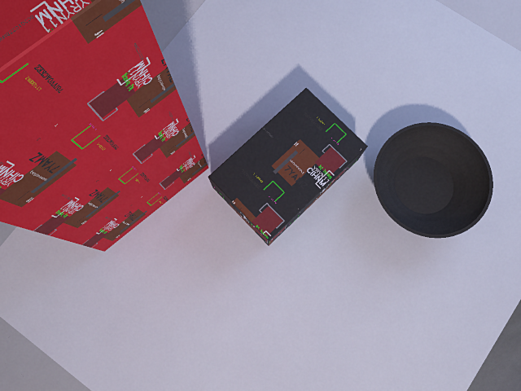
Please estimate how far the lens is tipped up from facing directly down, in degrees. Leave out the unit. 12
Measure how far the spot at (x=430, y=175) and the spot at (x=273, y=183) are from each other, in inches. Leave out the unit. 6
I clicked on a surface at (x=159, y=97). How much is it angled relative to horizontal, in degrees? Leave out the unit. 90
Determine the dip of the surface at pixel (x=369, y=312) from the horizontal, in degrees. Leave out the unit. 0
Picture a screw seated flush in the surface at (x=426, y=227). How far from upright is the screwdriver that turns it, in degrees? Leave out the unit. 47
